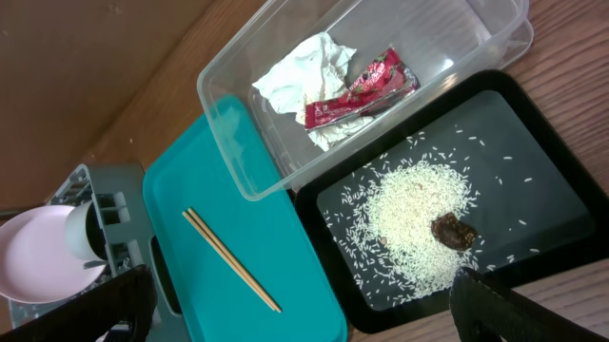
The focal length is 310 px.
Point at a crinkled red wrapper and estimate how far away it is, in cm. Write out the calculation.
Position in the image: (387, 79)
Edges: (317, 128), (406, 66)
Apparent span = √((406 - 317)² + (128 - 66)²) = 108 px
Actual span ≈ 12.1 cm
Distance = focal length × actual span / apparent span = 310 × 12.1 / 108 = 34.7 cm
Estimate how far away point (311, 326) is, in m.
0.423
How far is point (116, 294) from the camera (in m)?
0.076
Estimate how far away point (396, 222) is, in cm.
36.3
